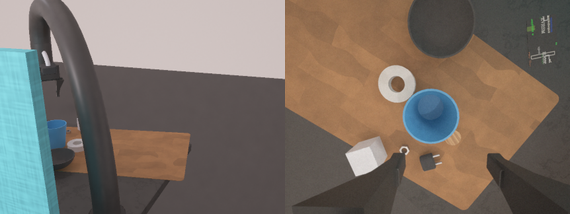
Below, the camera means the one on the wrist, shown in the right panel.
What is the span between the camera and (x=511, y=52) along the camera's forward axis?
10.41 inches

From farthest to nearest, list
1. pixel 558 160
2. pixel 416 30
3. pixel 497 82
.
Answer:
1. pixel 558 160
2. pixel 497 82
3. pixel 416 30

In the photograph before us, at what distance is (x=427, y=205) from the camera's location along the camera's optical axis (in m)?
0.332

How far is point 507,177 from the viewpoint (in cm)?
8.1

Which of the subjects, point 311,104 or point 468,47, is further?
point 311,104

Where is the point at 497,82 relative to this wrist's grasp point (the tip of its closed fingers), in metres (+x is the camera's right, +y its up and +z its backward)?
(0.128, 0.092, -0.166)

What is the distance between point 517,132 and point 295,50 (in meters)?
0.490

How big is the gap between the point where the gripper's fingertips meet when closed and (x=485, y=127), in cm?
21.4

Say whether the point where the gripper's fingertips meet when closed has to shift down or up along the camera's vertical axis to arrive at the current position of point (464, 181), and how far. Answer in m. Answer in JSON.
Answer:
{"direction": "down", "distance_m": 0.131}

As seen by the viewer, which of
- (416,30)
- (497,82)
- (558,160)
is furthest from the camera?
(558,160)

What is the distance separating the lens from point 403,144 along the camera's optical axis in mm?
302

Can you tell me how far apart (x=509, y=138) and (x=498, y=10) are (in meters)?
0.256

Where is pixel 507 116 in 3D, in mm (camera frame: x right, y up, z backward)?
(171, -20, -286)

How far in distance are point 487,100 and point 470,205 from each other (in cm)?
26.0

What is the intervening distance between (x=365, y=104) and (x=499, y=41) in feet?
0.986

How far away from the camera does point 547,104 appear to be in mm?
280

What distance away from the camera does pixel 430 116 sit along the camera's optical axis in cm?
28.5

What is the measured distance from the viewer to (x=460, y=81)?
27.5 centimetres

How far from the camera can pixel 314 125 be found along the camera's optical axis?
116.3 centimetres

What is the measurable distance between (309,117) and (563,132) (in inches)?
21.82

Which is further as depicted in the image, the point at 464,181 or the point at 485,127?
the point at 464,181

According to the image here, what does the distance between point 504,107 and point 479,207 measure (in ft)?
0.829

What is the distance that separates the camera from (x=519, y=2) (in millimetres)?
248

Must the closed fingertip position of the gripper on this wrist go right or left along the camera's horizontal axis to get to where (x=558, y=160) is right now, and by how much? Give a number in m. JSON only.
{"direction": "right", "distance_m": 0.280}

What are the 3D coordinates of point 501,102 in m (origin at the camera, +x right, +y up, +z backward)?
(0.154, 0.010, -0.281)

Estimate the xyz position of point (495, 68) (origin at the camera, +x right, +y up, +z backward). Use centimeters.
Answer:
(13.7, 7.6, -26.9)

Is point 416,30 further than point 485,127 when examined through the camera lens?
No
